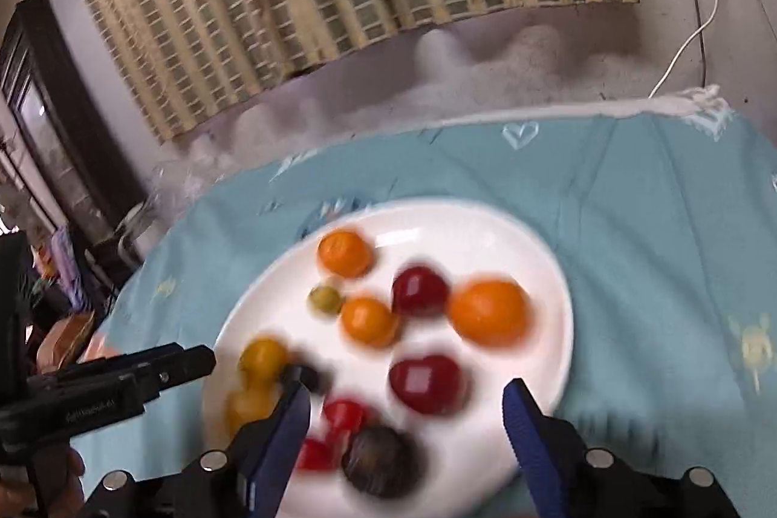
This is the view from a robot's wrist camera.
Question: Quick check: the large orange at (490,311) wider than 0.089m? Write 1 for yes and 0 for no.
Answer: 0

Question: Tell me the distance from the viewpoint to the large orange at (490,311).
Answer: It's about 19.4cm away.

